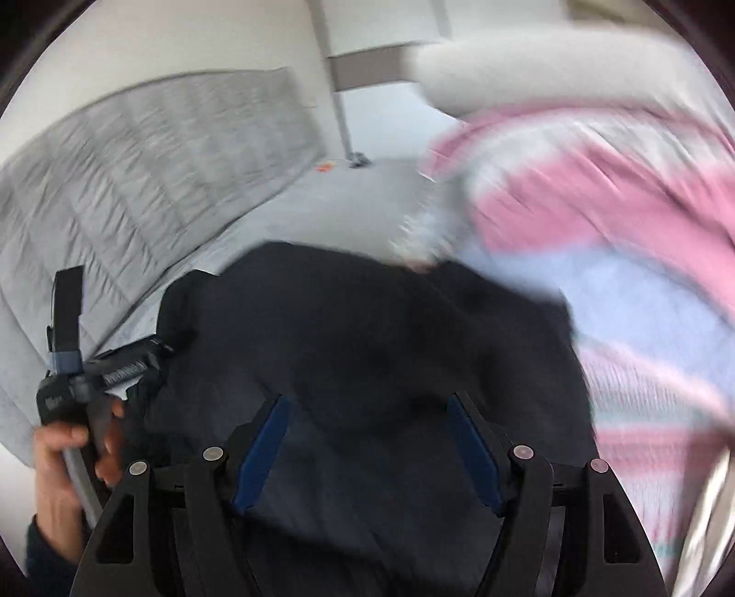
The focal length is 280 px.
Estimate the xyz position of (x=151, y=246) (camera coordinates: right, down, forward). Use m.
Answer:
(-0.602, -0.193, 0.604)

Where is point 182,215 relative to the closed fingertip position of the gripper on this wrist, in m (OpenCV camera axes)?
(-0.561, -0.340, 0.556)

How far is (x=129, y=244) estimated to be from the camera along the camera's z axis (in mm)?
539

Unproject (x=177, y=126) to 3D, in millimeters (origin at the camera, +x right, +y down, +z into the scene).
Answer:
(-605, -603, 592)

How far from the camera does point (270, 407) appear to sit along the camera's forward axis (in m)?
0.101

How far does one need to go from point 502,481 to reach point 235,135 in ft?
3.819

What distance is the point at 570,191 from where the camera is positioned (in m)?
0.232

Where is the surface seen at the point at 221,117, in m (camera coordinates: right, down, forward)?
(-0.530, -0.721, 0.739)

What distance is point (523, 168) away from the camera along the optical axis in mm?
265

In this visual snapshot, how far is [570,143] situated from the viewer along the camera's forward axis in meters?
0.208

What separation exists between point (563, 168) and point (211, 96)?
1.100 metres

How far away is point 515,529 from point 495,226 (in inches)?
13.55

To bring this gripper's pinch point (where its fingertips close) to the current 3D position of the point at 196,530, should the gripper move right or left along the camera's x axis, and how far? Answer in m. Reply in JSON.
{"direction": "left", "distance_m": 0.039}

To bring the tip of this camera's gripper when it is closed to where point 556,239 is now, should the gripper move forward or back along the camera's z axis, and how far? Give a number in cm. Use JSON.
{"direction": "forward", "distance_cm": 15.5}

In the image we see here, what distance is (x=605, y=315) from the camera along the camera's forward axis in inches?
10.90

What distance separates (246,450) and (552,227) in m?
0.362

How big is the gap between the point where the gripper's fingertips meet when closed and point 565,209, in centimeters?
30.0

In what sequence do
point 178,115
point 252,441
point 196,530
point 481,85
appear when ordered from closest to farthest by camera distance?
point 196,530, point 252,441, point 481,85, point 178,115

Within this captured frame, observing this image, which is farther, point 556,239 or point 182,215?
point 182,215

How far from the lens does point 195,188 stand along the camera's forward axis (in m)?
0.713

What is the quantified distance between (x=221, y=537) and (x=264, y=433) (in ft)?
0.154

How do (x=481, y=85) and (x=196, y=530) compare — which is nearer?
(x=196, y=530)

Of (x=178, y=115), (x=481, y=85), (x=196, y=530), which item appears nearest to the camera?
(x=196, y=530)

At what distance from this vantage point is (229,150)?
80.2 cm

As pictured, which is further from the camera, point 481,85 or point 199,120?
point 199,120

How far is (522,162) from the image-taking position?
0.265 m

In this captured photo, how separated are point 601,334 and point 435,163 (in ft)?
1.161
